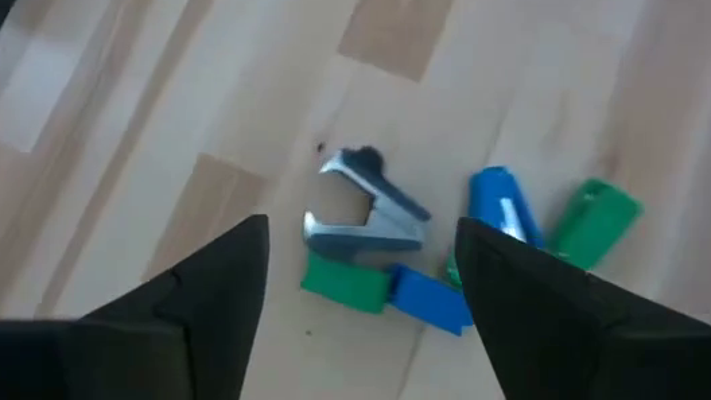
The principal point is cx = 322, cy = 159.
Give the silver staple remover's location relative to the fingertip point as (x, y, z) in inches; axes follow the camera with x forward, y right, z up.
=> (3.4, 0.8, -0.4)
